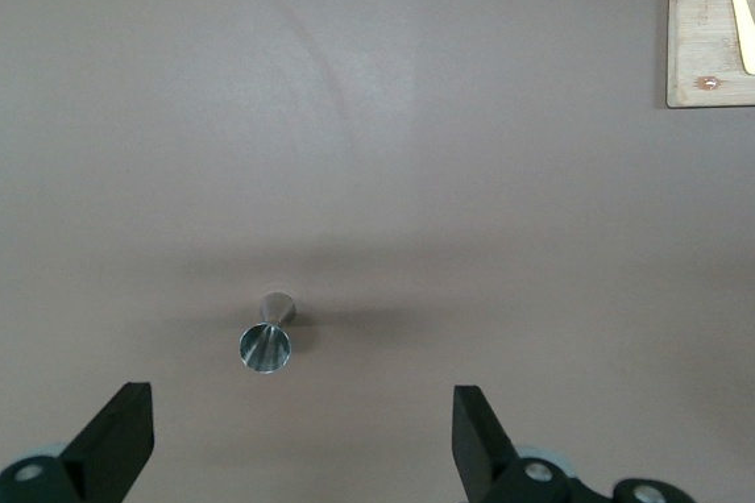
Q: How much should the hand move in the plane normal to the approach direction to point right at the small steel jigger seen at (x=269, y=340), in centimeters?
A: Move 5.5 cm left and 9.7 cm down.
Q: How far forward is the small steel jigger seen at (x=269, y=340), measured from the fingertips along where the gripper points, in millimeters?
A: Still 310 mm.
